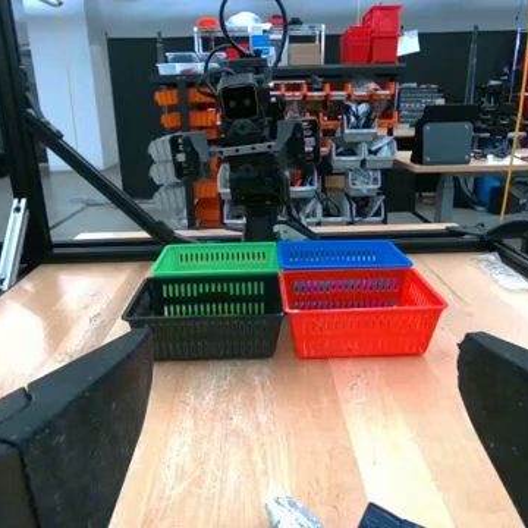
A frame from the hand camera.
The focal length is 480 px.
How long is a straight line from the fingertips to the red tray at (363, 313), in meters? Roughly 0.332 m.
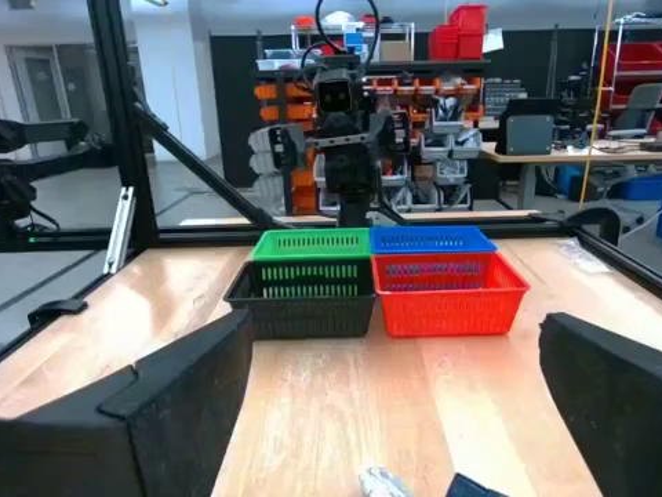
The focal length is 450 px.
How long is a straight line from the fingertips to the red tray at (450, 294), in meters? Roughly 0.332 m.
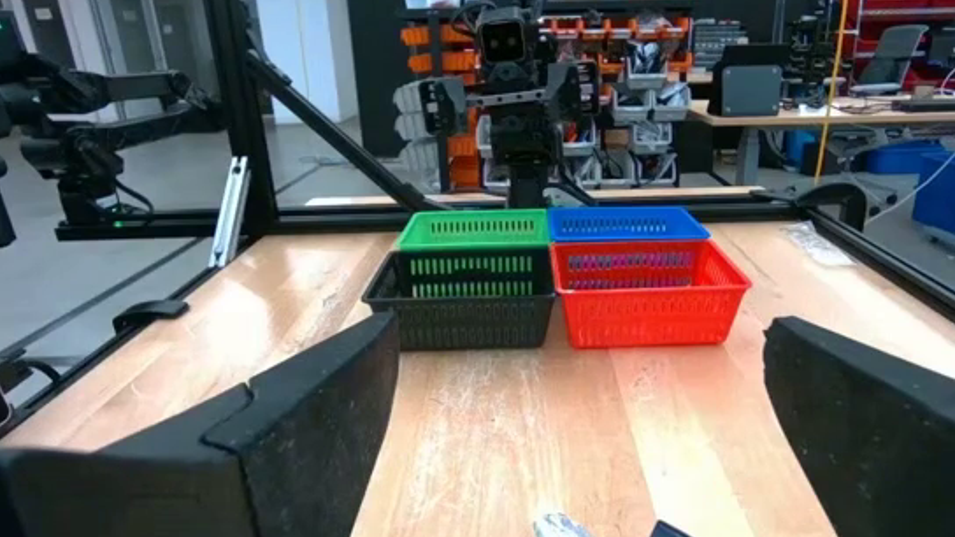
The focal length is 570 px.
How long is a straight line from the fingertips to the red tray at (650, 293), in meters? Roughly 0.332 m.
